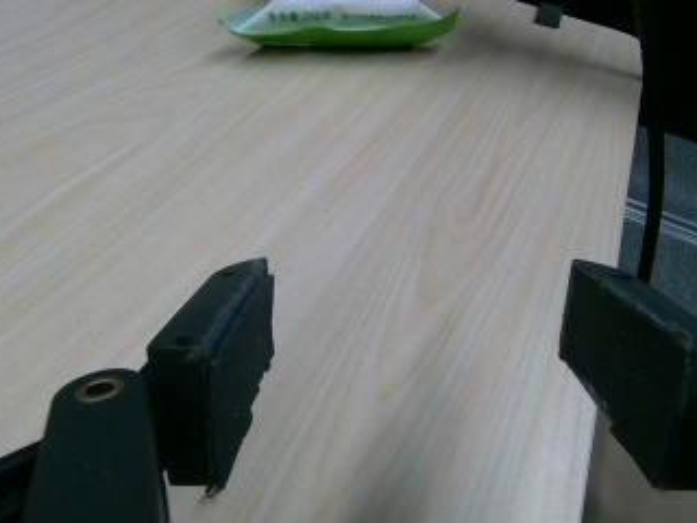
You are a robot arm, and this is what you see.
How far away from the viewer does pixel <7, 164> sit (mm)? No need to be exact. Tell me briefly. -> 216 mm, roughly.
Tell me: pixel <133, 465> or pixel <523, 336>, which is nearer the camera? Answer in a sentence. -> Pixel <133, 465> sits closer.
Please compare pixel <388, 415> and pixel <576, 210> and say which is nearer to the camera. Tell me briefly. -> Pixel <388, 415>, by the look of it.
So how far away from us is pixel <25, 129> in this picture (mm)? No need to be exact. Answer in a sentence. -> The camera is 233 mm from pixel <25, 129>.
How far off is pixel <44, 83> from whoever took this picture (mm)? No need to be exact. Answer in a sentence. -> Pixel <44, 83> sits about 260 mm away.
